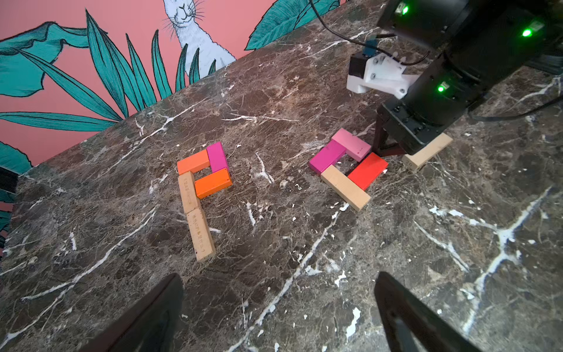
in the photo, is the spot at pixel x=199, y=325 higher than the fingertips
No
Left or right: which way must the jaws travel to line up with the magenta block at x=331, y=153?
Right
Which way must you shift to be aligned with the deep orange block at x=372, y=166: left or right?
Right
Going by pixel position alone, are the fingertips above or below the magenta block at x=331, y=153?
Below
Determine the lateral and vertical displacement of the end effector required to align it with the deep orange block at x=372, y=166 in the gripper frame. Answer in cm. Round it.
15 centimetres to the right; 4 centimetres down
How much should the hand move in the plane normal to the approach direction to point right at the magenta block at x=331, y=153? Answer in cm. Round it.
9 centimetres to the right; 4 centimetres down
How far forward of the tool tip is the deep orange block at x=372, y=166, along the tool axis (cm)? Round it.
Approximately 21 centimetres
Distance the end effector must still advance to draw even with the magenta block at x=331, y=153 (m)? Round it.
Approximately 0.24 metres
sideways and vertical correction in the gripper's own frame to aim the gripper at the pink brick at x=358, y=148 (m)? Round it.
0.14 metres to the right; 0.03 metres down
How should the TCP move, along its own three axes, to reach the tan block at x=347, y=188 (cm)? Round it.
11 centimetres to the right; 7 centimetres down; 19 centimetres forward
